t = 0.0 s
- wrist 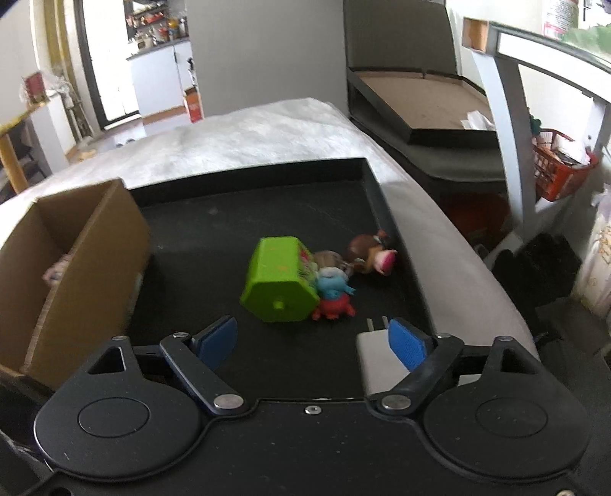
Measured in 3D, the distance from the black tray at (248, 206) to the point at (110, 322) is 182 mm.
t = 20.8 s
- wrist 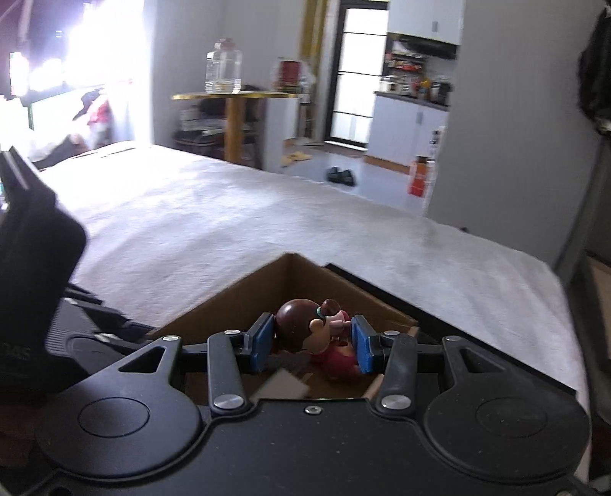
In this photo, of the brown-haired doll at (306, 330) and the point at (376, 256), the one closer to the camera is the brown-haired doll at (306, 330).
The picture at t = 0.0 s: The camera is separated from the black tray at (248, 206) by 293 mm.
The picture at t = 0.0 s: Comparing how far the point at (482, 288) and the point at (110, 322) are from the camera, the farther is the point at (482, 288).
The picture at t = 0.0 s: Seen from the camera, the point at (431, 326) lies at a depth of 160 mm.
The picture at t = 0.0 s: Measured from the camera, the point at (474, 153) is 421 mm away.
